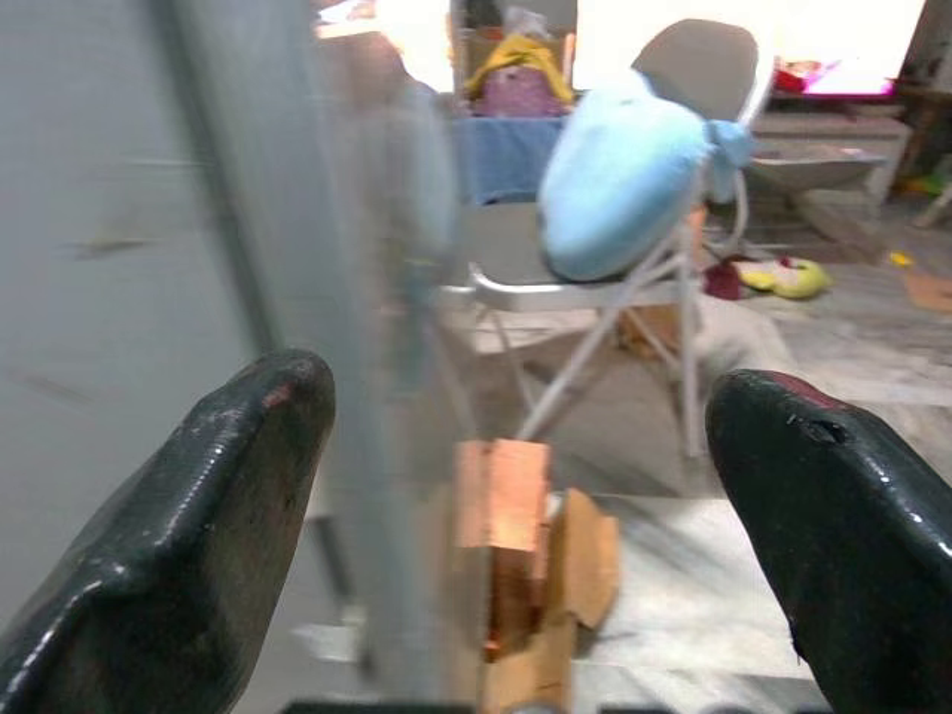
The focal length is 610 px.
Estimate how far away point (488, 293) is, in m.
0.921
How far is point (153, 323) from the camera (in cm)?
20.9
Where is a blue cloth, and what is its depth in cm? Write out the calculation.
Position in the image: (632, 149)
Edge pixels: (554, 269), (670, 103)
Apparent size = sqrt((670 - 554)^2 + (269 - 103)^2) = 203 px
True size ≈ 29.1 cm
Depth = focal length * true size / apparent size = 610 * 29.1 / 203 = 87.4 cm
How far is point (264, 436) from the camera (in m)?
0.073
